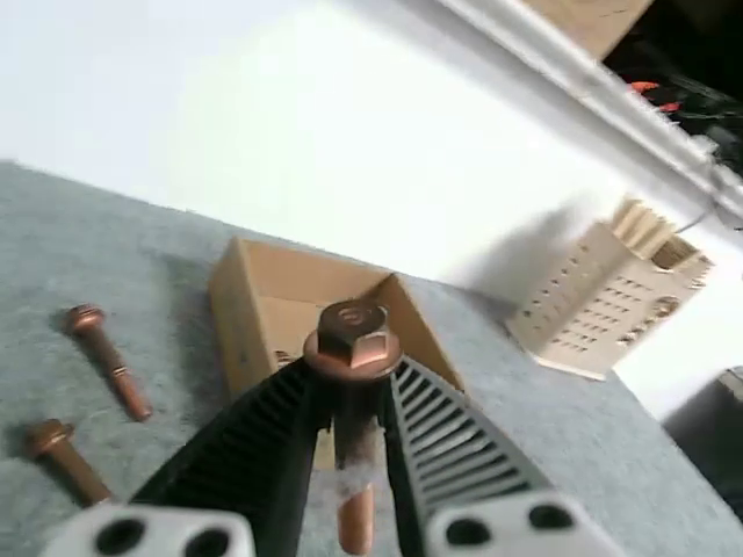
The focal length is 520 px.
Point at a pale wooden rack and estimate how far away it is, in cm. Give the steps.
Pixel: (604, 298)
Edge pixels: (540, 363), (672, 231)
Apparent size = √((672 − 540)² + (363 − 231)²) = 187 px
True size ≈ 20.7 cm
Distance from the camera = focal length × true size / apparent size = 520 × 20.7 / 187 = 57.6 cm
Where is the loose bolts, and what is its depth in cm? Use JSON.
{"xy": [65, 456], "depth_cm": 23.4}
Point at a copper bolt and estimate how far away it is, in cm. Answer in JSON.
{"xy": [352, 339], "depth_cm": 10.9}
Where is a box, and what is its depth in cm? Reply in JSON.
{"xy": [246, 319], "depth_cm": 32.5}
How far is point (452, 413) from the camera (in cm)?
10.0
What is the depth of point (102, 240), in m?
0.377
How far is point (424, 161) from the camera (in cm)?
49.2
